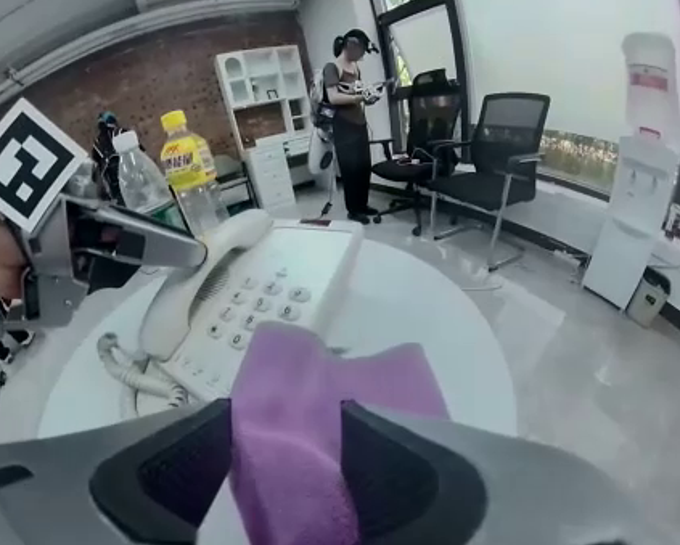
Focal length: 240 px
[request] How far back from point (x=494, y=360) is point (x=246, y=82) along the optical axis in metres?
[reply] My estimate is 2.13 m.
[request] What's the distance to point (x=278, y=248) from the camera position in metres?
[reply] The depth is 0.24 m.
[request] When you look at this photo, can you tell me which of the two, point (x=246, y=177) or point (x=409, y=140), is positioned farther away from the camera that took it?
[reply] My answer is point (x=246, y=177).
[request] how far past point (x=348, y=119) is point (x=378, y=182), depth-wise
(Unit: metres)
[reply] Looks like 1.18 m.
[request] In three-dimensional space, how far apart are point (x=246, y=82) and point (x=409, y=140) in metres?
[reply] It comes to 1.98 m.
